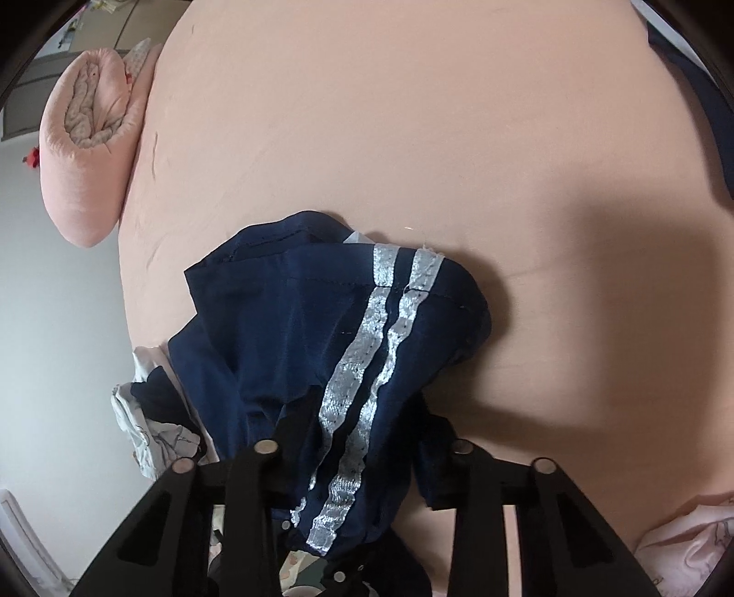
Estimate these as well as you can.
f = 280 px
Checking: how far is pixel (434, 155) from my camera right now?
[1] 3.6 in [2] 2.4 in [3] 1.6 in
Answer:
1
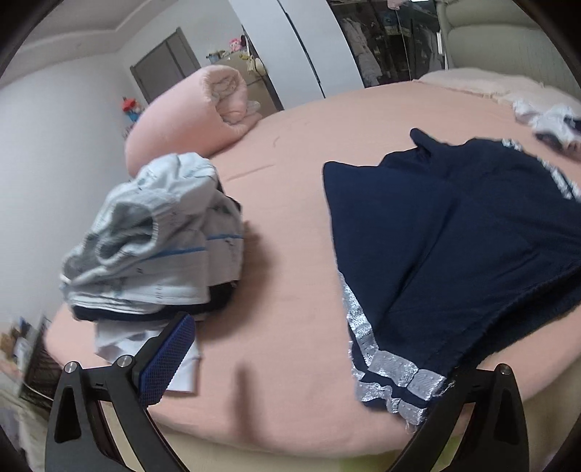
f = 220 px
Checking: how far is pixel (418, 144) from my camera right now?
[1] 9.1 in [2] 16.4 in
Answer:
1
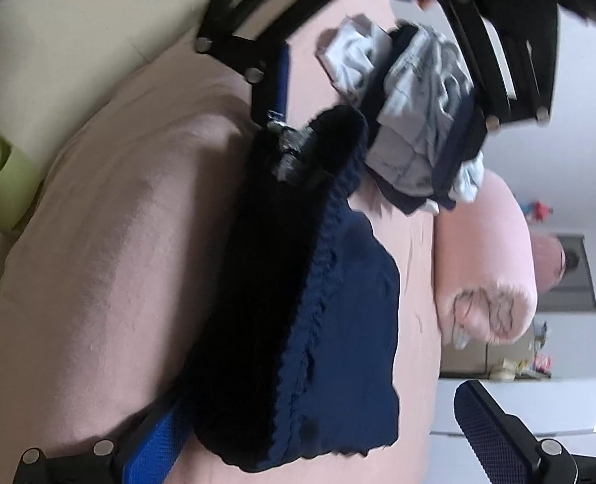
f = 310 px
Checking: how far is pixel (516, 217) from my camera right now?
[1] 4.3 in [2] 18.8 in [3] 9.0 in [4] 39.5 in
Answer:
4
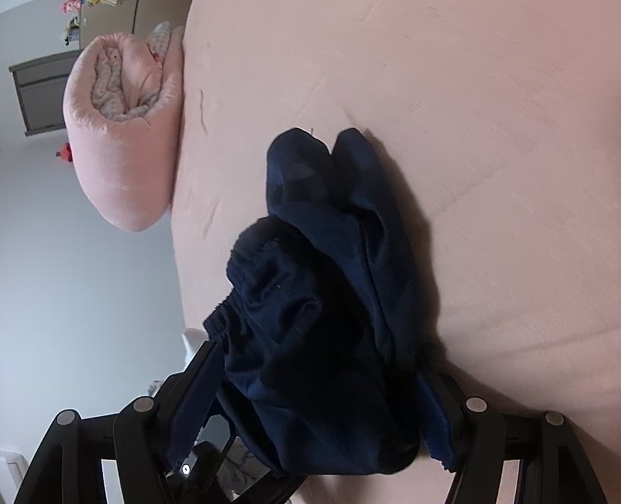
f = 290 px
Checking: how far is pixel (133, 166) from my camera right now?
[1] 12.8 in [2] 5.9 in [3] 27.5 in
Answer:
3
